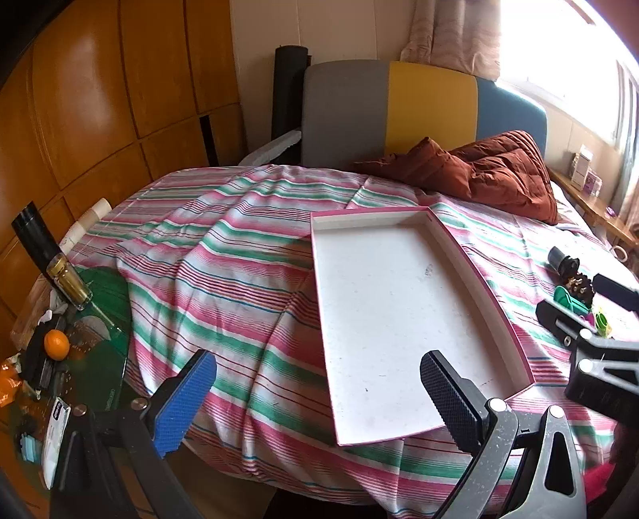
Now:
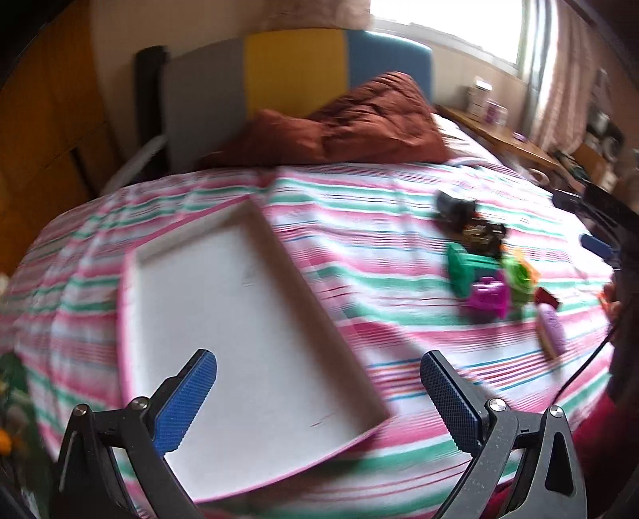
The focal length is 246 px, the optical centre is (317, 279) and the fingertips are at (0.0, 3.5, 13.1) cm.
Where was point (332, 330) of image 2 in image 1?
[498, 322]
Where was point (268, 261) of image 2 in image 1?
[441, 263]
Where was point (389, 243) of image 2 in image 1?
[520, 276]
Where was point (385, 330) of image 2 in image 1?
[524, 333]
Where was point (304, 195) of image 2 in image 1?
[462, 222]
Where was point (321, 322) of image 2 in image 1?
[488, 316]
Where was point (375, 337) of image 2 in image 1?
[520, 335]
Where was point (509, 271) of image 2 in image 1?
[595, 317]
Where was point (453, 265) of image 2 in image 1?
[559, 303]
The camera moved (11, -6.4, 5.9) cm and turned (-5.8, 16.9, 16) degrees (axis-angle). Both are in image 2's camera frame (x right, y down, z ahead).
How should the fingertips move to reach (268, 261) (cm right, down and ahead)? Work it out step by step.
Same point in image 1: (441, 263)
Lens distortion: too large to triangulate
Depth by eye ≈ 26.2 cm
Right of the camera = (x - centre x) · depth / focal length = (268 - 317) · 26.2 / 246 = -5.2 cm
Down from the camera = (y - centre y) · depth / focal length = (261 - 279) · 26.2 / 246 = -1.9 cm
Offset = (right, down, depth) - fingertips = (-5.2, -1.9, 26.2) - (0.0, 3.5, 13.1) = (-5.2, -5.4, 13.1) cm
Between the fingers? no
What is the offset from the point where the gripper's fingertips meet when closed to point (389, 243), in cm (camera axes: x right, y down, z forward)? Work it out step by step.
Same point in image 1: (520, 276)
Lens distortion: too large to triangulate
Depth by eye ≈ 29.0 cm
Right of the camera ≈ 8.8 cm
Down from the camera ≈ -4.4 cm
Offset = (right, down, depth) - fingertips = (8.8, -4.4, 29.0) - (0.0, 3.5, 13.1) = (8.8, -7.9, 15.9) cm
Between the fingers? no
